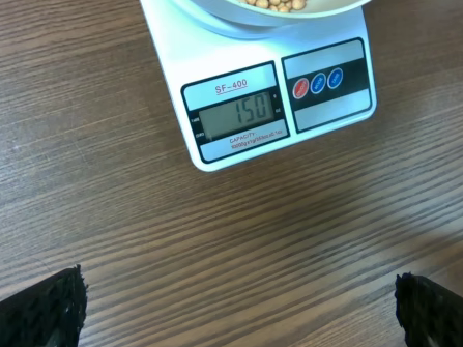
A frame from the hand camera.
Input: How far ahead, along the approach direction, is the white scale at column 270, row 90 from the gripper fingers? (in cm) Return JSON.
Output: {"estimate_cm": 16.6}
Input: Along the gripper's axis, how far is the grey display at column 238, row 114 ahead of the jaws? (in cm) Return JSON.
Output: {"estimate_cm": 15.6}
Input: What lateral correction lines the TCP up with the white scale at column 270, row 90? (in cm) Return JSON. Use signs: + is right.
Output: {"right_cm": 1.5}
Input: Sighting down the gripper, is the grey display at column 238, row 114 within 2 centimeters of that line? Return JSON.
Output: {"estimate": true}
